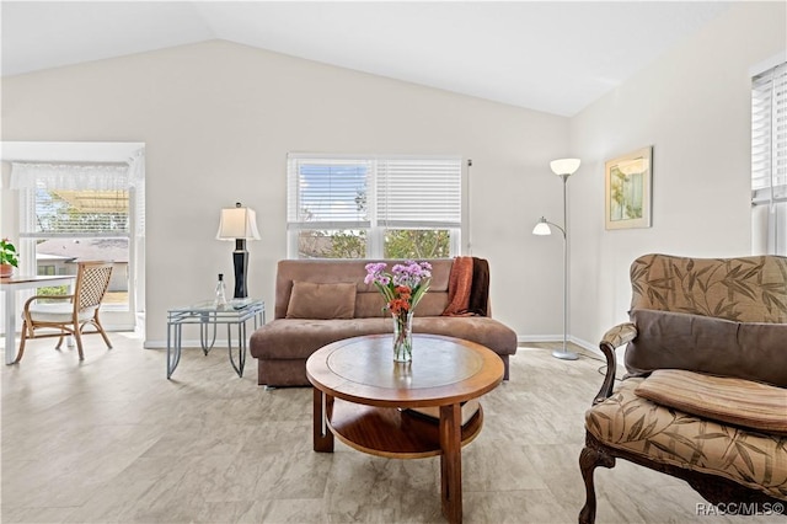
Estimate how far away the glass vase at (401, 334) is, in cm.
191.5
